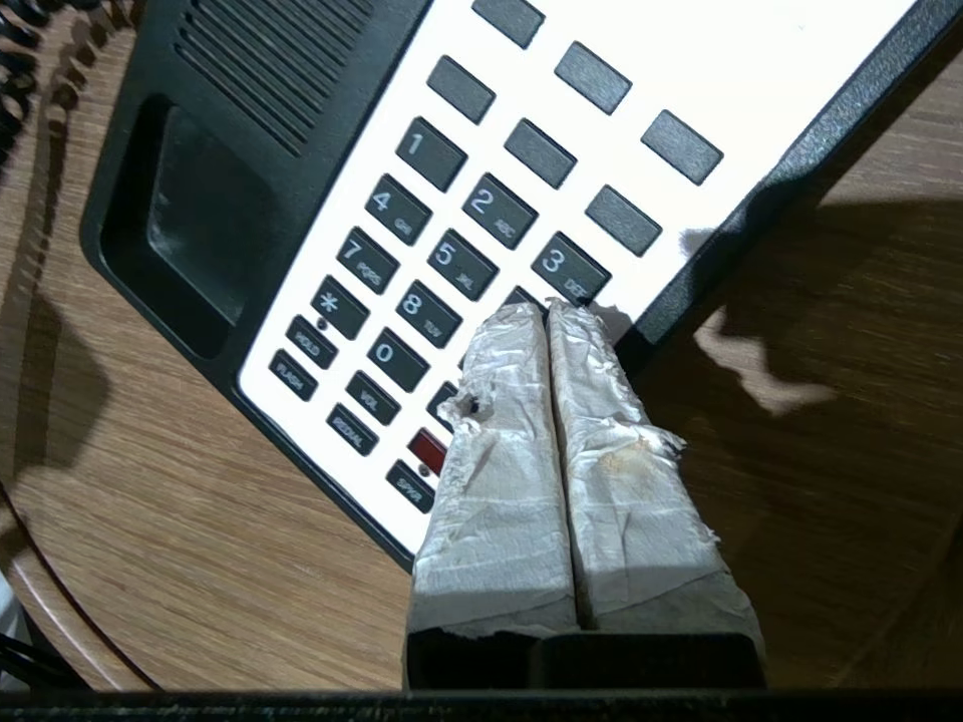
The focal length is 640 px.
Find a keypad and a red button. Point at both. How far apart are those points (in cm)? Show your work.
Keypad: pixel (459, 262), depth ≈ 14.1 cm
Red button: pixel (428, 449), depth ≈ 15.5 cm
Difference across the image ≈ 4.4 cm
Depth difference = 15.5 − 14.1 = 1.4 cm
Straight-line distance = √(difference across the image² + depth difference²) = √(4.4² + 1.4²) = 4.6 cm
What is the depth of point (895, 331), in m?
0.146
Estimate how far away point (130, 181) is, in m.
0.181
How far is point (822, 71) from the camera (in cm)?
10.7
